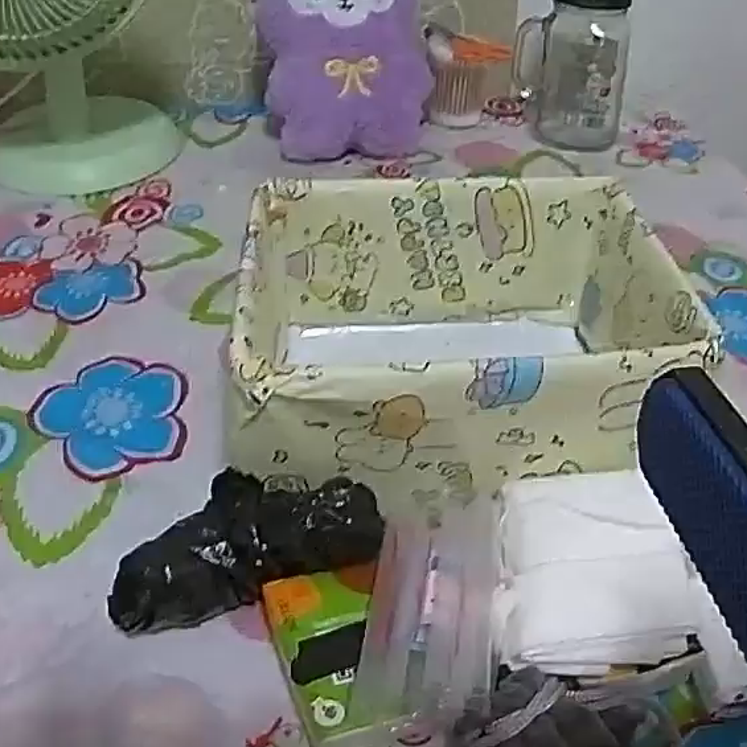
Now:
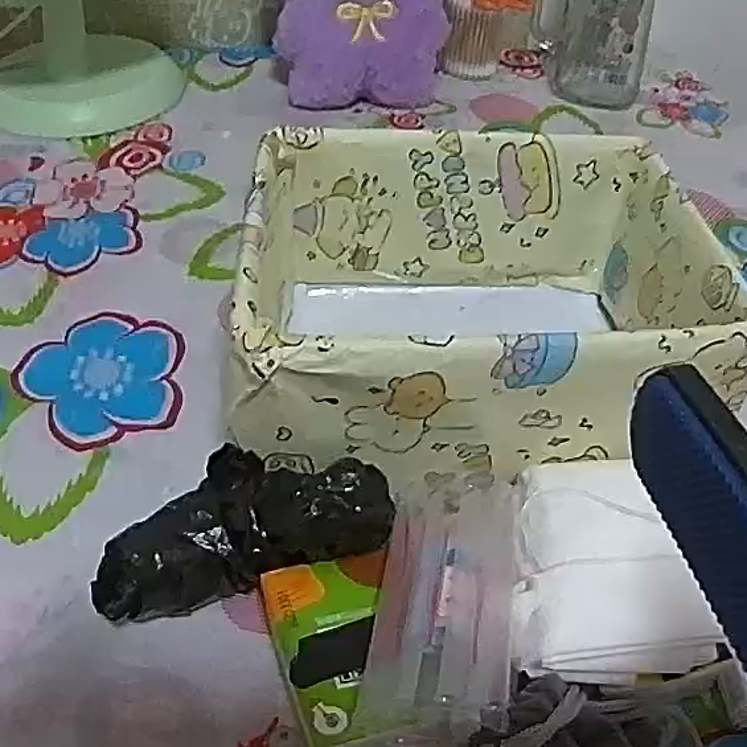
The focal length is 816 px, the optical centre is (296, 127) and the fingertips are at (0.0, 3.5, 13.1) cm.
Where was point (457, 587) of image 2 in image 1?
[441, 588]
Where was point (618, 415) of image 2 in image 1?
[588, 432]
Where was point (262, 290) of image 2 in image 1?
[258, 329]
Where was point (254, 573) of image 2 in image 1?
[257, 584]
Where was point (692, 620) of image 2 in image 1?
[663, 615]
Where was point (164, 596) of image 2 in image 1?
[175, 608]
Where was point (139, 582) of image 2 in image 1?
[151, 594]
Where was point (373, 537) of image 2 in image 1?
[365, 547]
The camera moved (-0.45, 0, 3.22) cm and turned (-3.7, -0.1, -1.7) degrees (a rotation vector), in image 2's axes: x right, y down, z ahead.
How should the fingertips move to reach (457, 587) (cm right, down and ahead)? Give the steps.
In image 1: (441, 588)
Lens distortion: too large to triangulate
Estimated depth ≈ 22.6 cm
Right of the camera ≈ 5.1 cm
Down from the camera ≈ 14.6 cm
From the fingertips = (right, down, depth) - fingertips = (5.1, 14.6, 22.6) - (0.0, 3.5, 13.1) = (5.1, 11.1, 9.5) cm
Is that point where the fingertips would close? no
